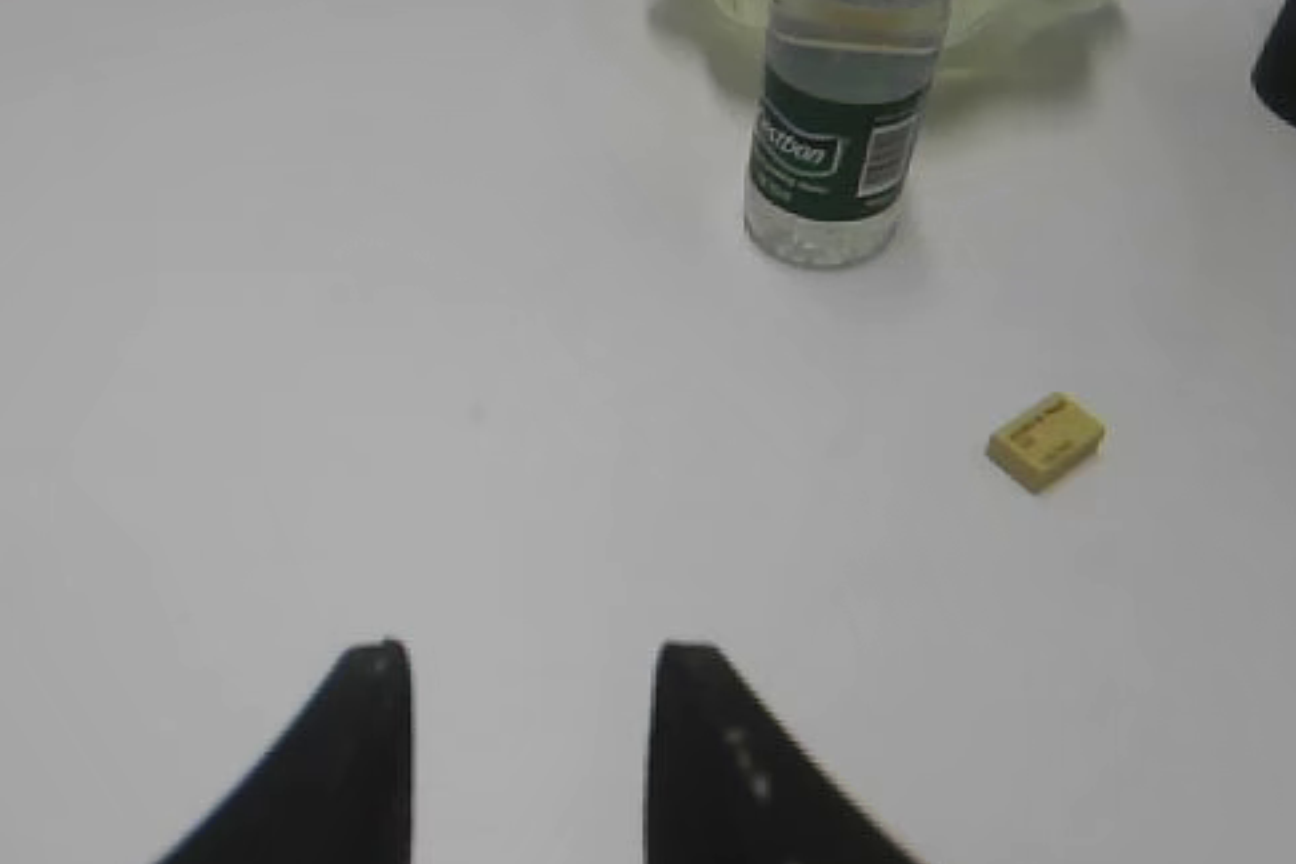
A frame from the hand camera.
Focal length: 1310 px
To centre the eraser in view, should the wrist camera pan left or right?
right
Splitting the photo down the middle, which half would be wrong to throw away if the eraser is needed, left or right?
right
